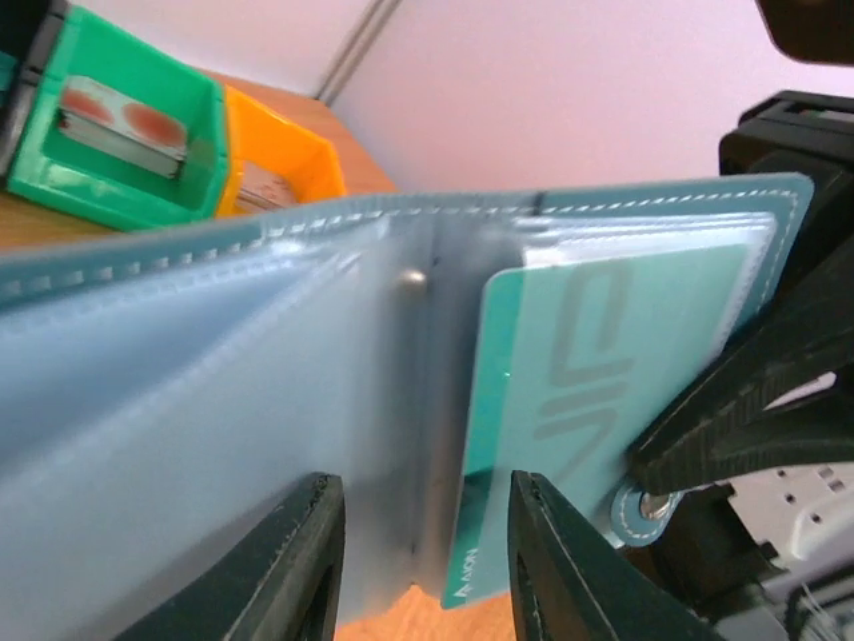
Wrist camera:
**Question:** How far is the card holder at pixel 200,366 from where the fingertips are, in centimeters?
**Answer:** 4.8 centimeters.

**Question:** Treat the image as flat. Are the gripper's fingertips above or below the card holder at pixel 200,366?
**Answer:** Below.

